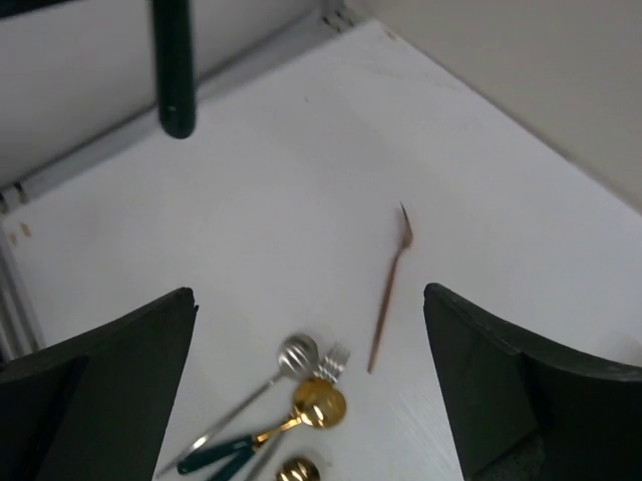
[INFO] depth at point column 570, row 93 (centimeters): 49.3
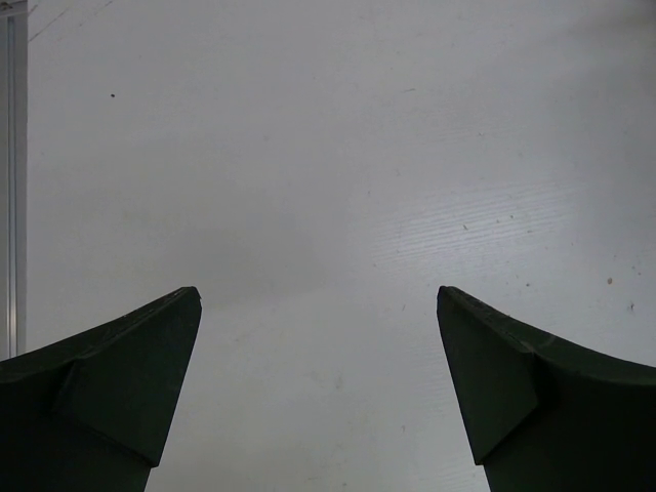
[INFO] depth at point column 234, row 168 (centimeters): 38.8
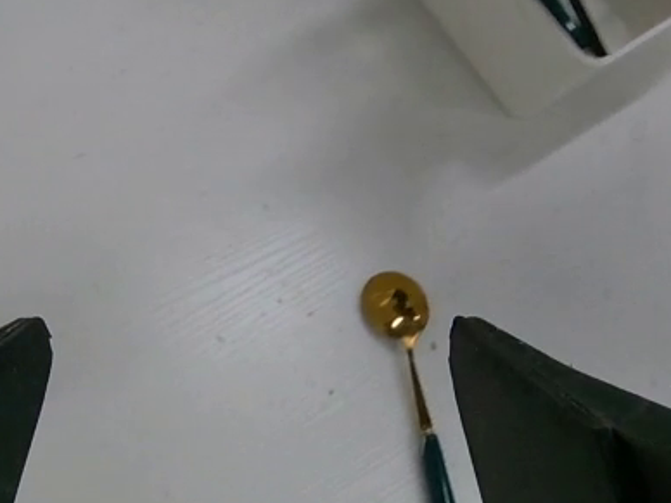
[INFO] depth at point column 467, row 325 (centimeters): 14.3
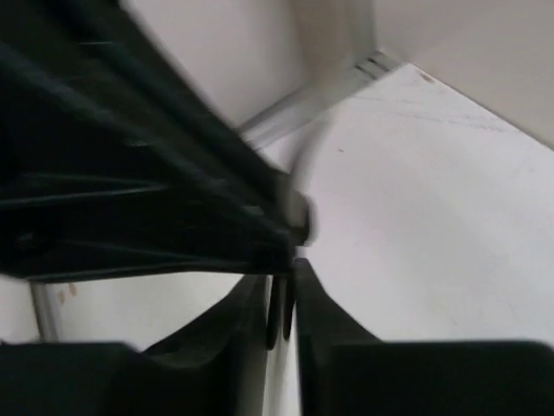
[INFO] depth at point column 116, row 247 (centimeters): 11.7
